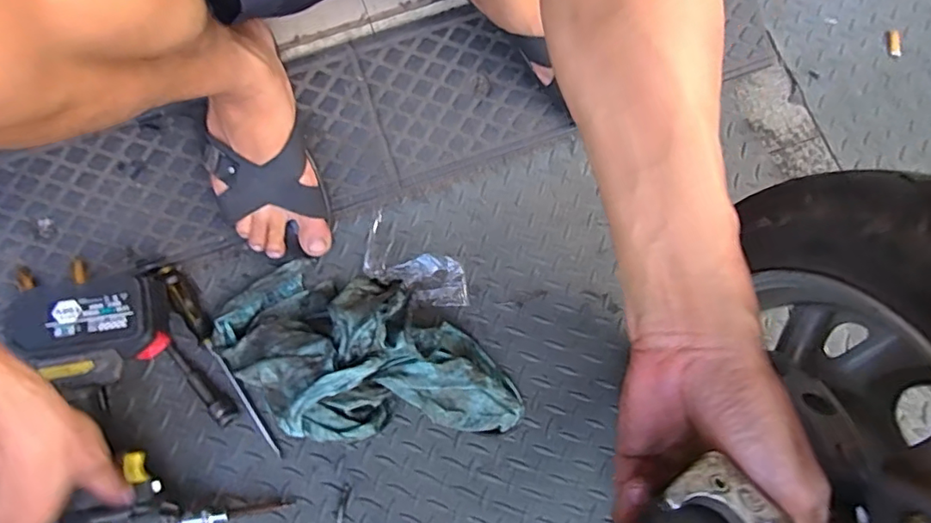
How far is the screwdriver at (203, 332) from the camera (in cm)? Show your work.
Edge pixels: (170, 265), (277, 456)
Real span across the view ≈ 23.4 cm
Span in pixels = sqrt((277 - 170)^2 + (456 - 265)^2) = 219 px
Focal length ≈ 540 px
Distance from the camera = focal length * real span / span in pixels = 540 * 23.4 / 219 = 57.7 cm
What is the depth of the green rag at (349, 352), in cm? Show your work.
Edge pixels: (214, 320), (523, 414)
Real span across the view ≈ 31.5 cm
Span in pixels = sqrt((523 - 214)^2 + (414 - 320)^2) = 323 px
Distance from the camera = focal length * real span / span in pixels = 540 * 31.5 / 323 = 52.7 cm
